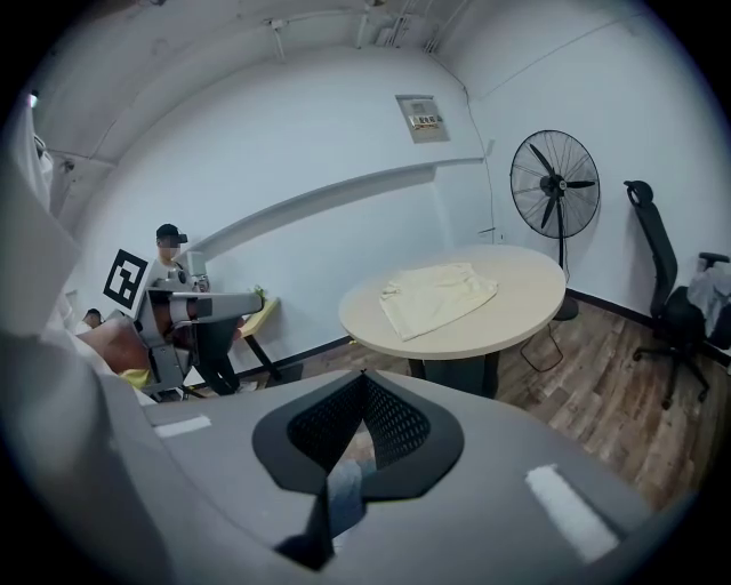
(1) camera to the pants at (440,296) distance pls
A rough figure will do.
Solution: Approximately 56 cm.
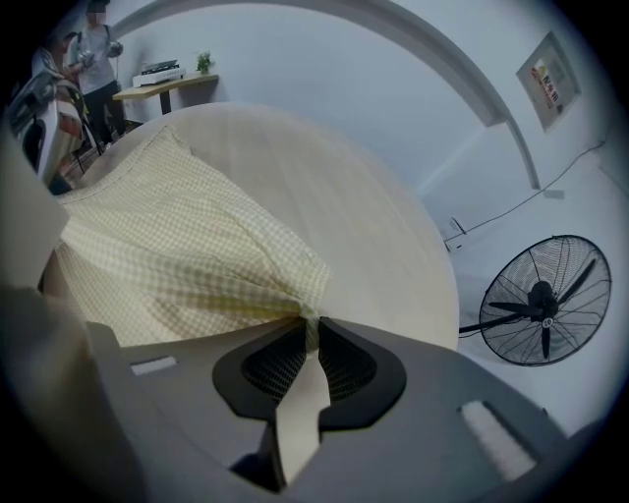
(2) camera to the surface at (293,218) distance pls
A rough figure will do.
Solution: Approximately 20 cm.
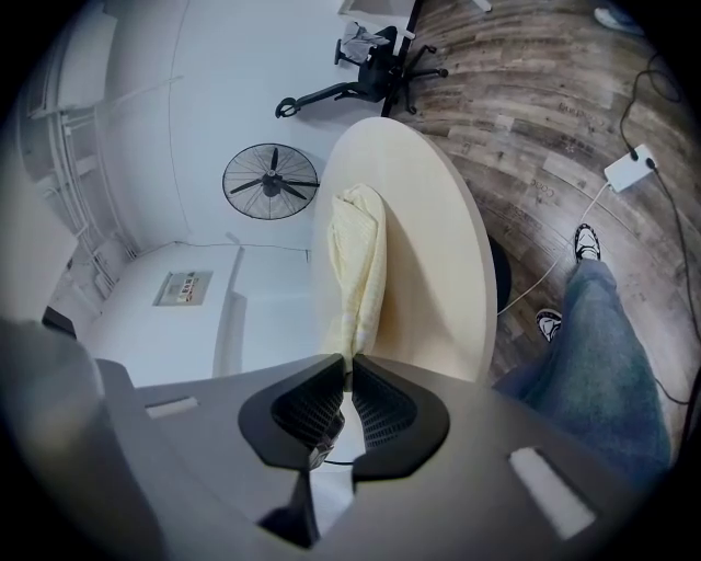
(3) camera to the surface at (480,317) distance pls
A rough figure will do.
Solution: Approximately 12 cm.
